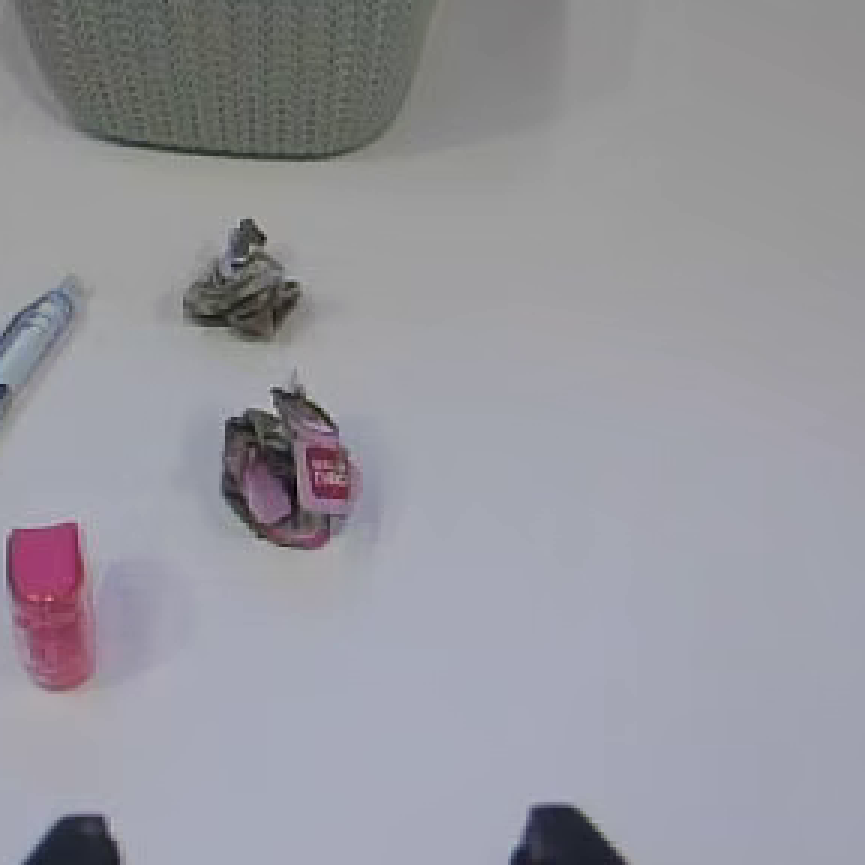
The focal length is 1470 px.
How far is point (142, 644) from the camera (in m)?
0.399
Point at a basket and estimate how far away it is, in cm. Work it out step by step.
Position in the image: (226, 16)
Edge pixels: (22, 19), (427, 19)
Apparent size = 427 − 22 = 405 px
Physical size ≈ 13.7 cm
Depth = focal length × physical size / apparent size = 1470 × 13.7 / 405 = 49.7 cm
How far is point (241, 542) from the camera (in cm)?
42.1
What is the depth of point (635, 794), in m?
0.370
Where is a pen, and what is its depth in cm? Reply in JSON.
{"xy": [46, 322], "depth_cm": 46.5}
